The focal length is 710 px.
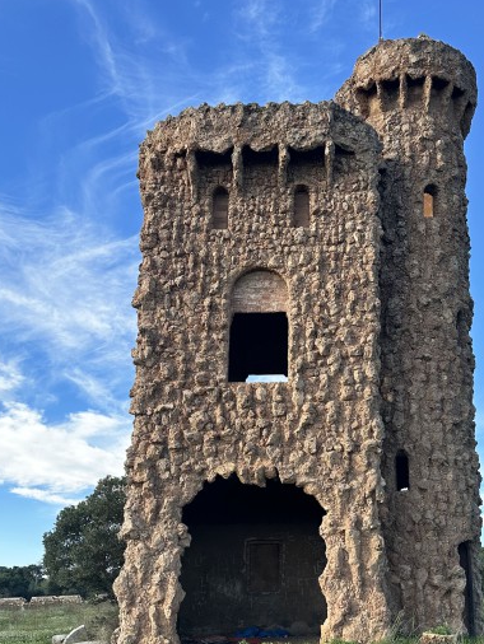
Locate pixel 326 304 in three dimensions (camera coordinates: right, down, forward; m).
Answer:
(1.86, -0.37, 15.66)

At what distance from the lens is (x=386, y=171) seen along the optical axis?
17812 mm

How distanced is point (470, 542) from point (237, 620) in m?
6.08

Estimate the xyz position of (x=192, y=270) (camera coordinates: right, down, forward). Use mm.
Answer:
(-1091, -1141, 16135)

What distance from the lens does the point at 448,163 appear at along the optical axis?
17955mm

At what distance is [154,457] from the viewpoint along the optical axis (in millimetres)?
14801

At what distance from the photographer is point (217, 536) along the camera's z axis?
59.3ft

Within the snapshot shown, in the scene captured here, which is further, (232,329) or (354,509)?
(232,329)

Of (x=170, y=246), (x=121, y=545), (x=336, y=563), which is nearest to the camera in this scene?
(x=336, y=563)

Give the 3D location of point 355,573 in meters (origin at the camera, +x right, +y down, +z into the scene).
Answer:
(2.25, 4.95, 13.62)

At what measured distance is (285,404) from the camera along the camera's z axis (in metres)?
14.9

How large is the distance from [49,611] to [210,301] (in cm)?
2362

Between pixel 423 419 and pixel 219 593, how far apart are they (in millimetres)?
6818

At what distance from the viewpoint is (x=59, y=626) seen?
936 inches

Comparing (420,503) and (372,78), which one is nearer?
(420,503)

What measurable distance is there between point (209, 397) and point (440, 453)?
5352 millimetres

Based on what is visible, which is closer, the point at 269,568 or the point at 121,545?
the point at 269,568

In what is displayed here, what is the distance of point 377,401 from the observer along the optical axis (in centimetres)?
1480

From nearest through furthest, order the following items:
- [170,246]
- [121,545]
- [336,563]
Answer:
[336,563], [170,246], [121,545]

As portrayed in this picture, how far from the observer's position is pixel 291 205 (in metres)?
16.5

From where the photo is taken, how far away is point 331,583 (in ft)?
44.7

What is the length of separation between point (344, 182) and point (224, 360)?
16.6 feet

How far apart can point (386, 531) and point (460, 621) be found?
7.86 feet
